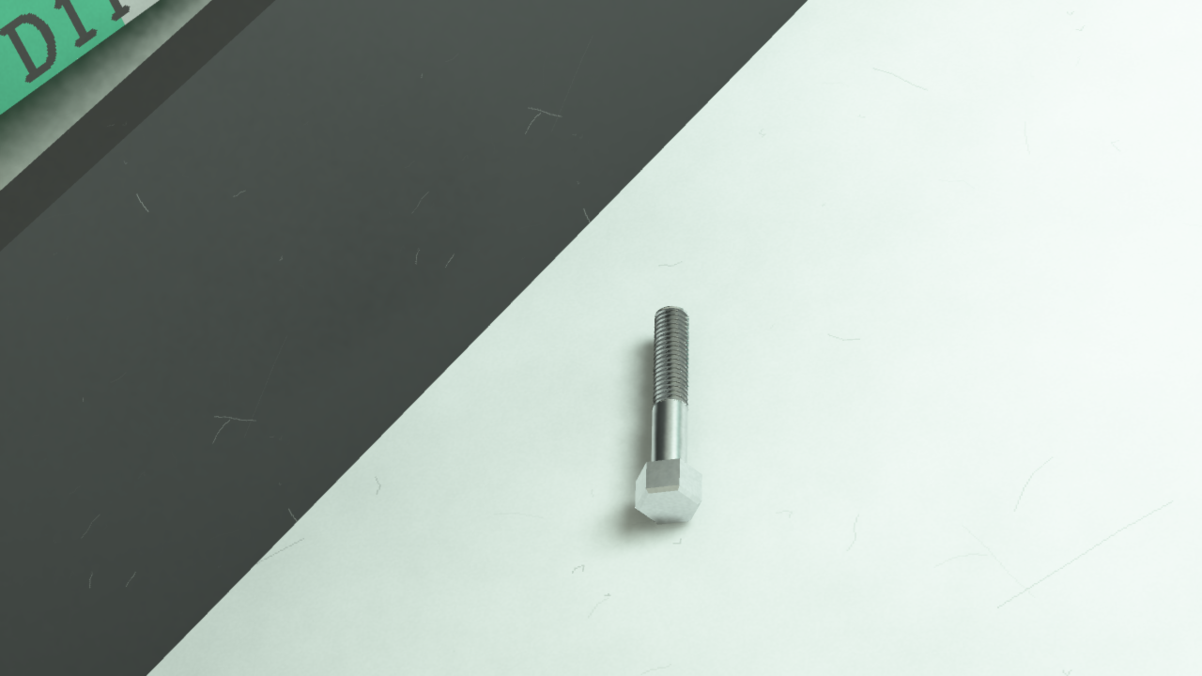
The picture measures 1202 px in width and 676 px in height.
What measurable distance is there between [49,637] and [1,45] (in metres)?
0.122

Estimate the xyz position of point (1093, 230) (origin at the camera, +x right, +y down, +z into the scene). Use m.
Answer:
(0.109, -0.024, 0.652)

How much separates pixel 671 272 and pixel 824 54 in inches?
2.92

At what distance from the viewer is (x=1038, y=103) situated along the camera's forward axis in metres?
0.681

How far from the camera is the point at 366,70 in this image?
1.984 ft

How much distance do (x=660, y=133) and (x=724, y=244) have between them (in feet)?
0.122

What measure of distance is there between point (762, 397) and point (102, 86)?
16.3 centimetres

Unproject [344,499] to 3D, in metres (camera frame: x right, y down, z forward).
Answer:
(-0.057, 0.036, 0.648)

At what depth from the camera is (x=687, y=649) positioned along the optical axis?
1.974 feet

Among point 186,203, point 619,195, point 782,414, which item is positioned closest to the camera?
point 186,203

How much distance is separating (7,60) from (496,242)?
11.9 cm

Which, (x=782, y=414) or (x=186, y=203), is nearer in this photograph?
(x=186, y=203)

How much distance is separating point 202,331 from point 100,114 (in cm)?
5.5

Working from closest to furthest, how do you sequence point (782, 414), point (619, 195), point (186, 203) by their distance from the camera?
point (186, 203) < point (782, 414) < point (619, 195)

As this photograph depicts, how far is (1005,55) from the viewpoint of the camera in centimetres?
69.3

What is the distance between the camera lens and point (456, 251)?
0.652m

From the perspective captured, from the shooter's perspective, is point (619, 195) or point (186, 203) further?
point (619, 195)

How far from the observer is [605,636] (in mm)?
608

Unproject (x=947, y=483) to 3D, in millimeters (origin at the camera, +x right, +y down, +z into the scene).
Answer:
(73, 30, 615)

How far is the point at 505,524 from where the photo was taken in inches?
24.93

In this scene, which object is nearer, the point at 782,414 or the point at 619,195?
the point at 782,414

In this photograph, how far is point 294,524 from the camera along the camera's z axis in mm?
646

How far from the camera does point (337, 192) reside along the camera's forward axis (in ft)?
2.010
